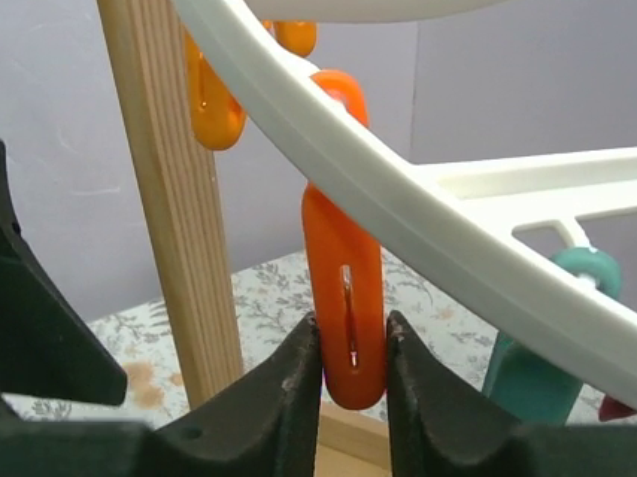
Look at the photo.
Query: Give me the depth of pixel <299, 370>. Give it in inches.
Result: 4.1in
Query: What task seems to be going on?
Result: Gripping a peg on a hanging rack
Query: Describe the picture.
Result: Dark gripper fingers are around an orange plastic peg hanging from a curved white plastic frame, with other orange and teal pegs, a wooden post and a speckled surface behind.
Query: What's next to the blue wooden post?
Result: The wooden post isn't blue; it's a plain light brown, and orange pegs hang near it.
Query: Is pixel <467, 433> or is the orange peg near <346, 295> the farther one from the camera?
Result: the orange peg near <346, 295>
